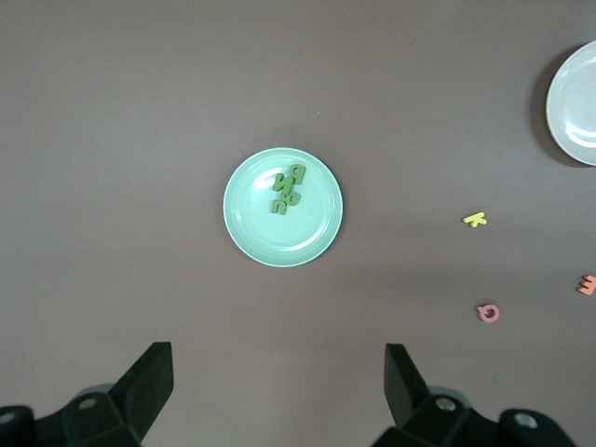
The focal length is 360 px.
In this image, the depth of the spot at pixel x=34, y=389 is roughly 68.6 centimeters.
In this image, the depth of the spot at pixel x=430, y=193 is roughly 61.7 centimeters.
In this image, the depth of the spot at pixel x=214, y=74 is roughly 60.5 centimeters.
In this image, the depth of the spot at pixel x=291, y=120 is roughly 61.0 centimeters.
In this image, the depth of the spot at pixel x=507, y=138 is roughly 60.1 centimeters.
